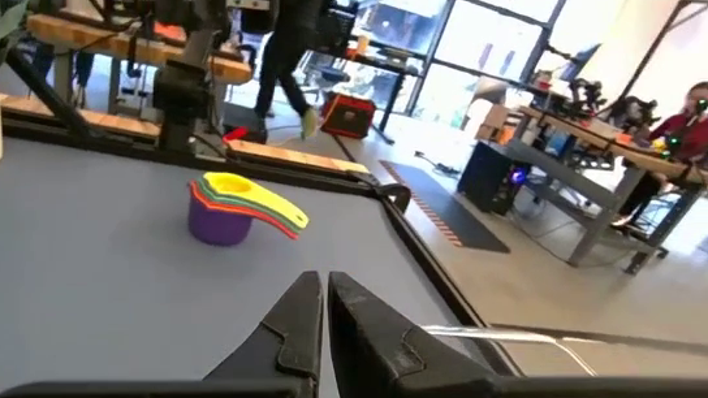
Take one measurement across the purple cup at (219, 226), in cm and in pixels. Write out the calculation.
Physical size ≈ 7.1 cm
Edge pixels: (189, 215), (245, 236)
Size in the image = √((245 - 189)² + (236 - 215)²) = 60 px
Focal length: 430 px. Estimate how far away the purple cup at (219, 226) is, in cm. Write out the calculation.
Depth = focal length × physical size / size in the image = 430 × 7.1 / 60 = 50.9 cm
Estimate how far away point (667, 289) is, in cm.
300.2
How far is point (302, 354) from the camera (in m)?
0.066
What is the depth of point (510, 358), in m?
0.449
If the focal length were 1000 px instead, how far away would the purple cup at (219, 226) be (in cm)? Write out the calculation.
Depth = focal length × physical size / size in the image = 1000 × 7.1 / 60 = 118.3 cm
